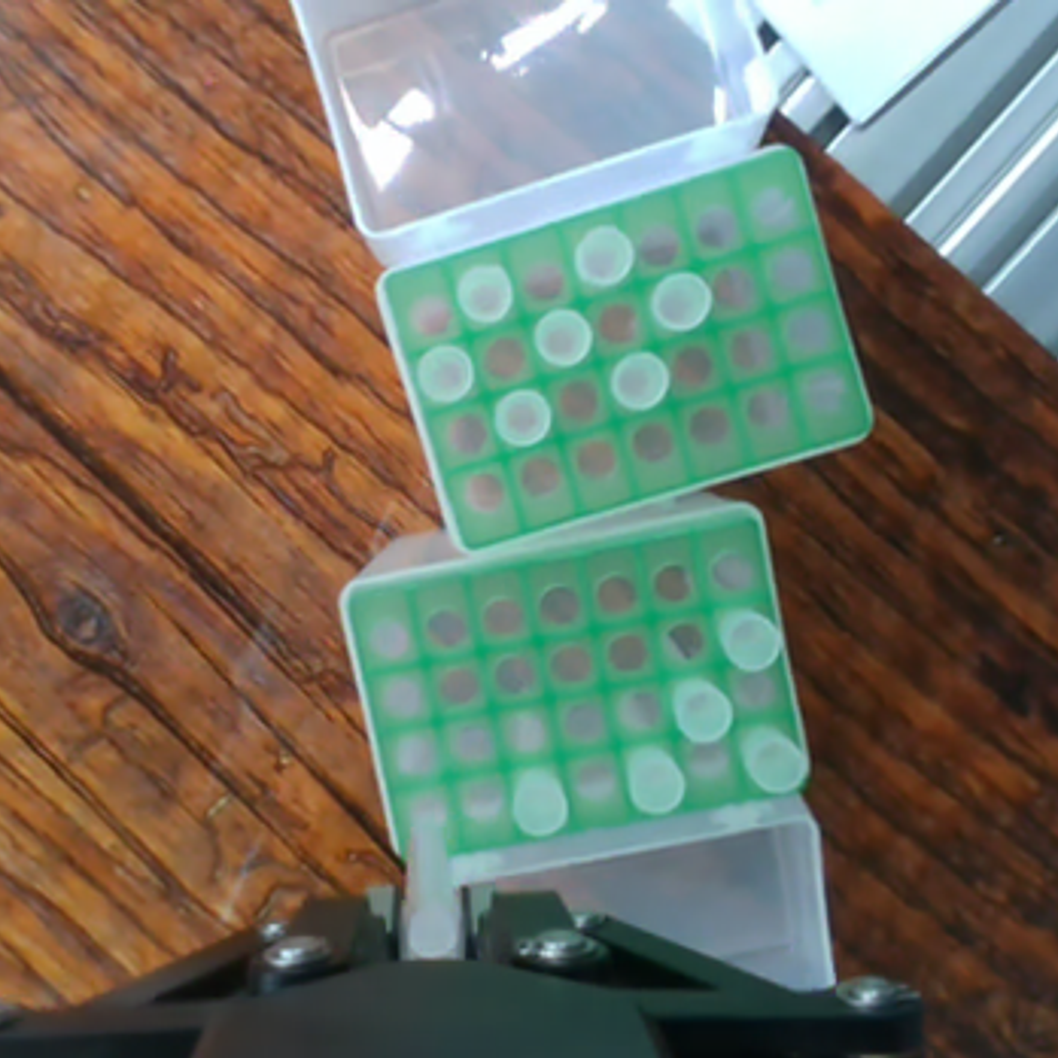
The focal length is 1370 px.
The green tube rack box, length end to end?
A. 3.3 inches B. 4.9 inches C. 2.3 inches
B
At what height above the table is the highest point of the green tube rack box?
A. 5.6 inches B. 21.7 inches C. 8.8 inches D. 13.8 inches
A
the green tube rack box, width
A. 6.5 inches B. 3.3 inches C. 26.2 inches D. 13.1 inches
B
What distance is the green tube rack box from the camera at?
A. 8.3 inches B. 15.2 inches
B
